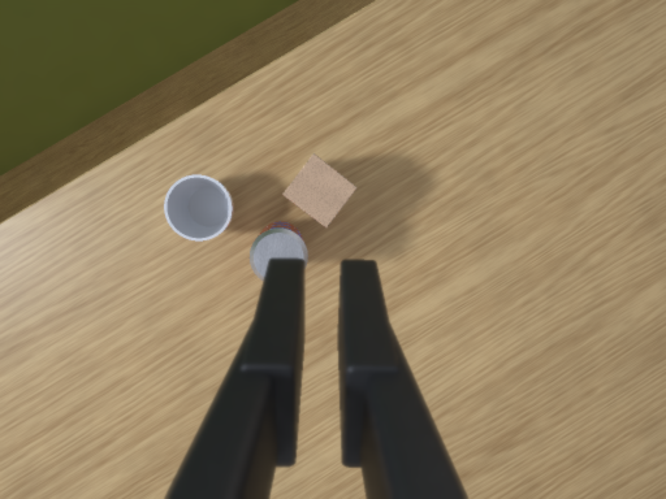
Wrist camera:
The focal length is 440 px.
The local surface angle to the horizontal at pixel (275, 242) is 0°.
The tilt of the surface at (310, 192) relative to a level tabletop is 0°.
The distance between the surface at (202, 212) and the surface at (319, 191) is 0.169 m.
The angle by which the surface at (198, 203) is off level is 0°.
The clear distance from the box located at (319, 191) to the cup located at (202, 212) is 0.054 m.
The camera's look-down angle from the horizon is 81°.
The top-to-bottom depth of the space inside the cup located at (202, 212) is 0.058 m.
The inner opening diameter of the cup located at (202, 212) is 0.062 m.
